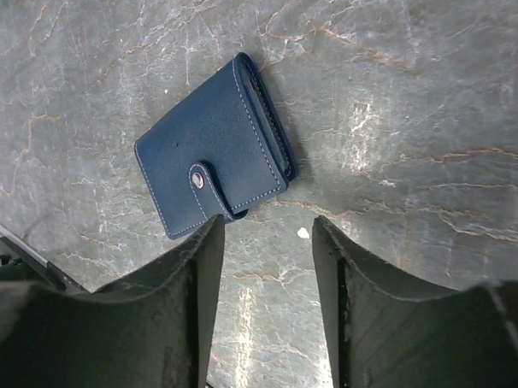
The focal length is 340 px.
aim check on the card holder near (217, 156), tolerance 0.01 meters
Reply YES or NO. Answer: NO.
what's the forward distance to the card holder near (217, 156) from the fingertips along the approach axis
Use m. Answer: About 0.049 meters.
